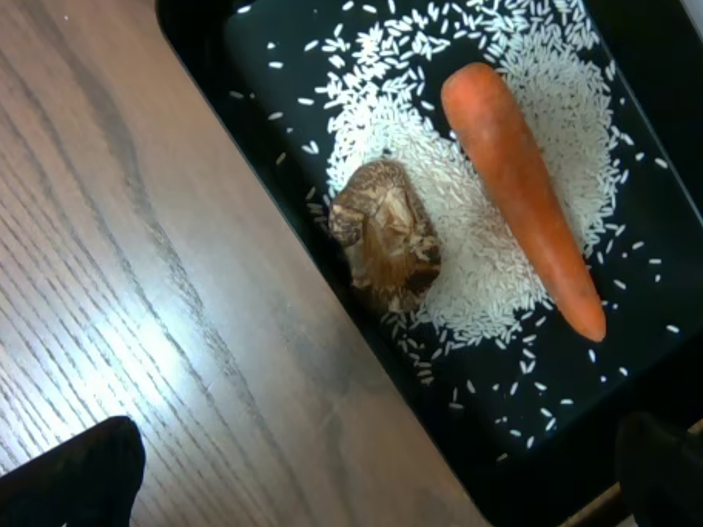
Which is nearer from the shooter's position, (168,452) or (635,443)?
(635,443)

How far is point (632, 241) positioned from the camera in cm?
24.2

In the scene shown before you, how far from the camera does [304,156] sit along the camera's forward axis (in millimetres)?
227

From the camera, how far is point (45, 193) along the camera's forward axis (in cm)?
22.3

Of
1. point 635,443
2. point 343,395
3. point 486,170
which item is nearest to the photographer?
point 635,443

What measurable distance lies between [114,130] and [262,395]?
5.31 inches

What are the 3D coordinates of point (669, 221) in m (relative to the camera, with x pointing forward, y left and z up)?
(0.243, -0.161, 0.022)

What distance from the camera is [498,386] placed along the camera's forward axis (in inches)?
9.44

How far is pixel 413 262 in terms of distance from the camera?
0.21 metres

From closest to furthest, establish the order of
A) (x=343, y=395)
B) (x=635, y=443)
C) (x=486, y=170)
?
(x=635, y=443) → (x=486, y=170) → (x=343, y=395)

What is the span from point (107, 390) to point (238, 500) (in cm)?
7.8

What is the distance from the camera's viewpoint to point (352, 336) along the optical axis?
0.24 metres

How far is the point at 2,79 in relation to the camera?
0.22m

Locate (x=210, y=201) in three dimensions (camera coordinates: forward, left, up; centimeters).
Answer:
(22.8, 6.3, 2.8)

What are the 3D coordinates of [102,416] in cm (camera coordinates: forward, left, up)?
(23.0, 11.1, -6.9)

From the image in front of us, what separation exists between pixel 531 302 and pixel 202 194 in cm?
16.2

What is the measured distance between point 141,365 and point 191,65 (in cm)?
13.3

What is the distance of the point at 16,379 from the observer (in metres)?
0.23

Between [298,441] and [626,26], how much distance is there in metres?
0.25

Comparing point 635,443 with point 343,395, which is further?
point 343,395

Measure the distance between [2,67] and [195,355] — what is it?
14.7cm

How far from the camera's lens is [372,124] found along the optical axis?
22.8 centimetres
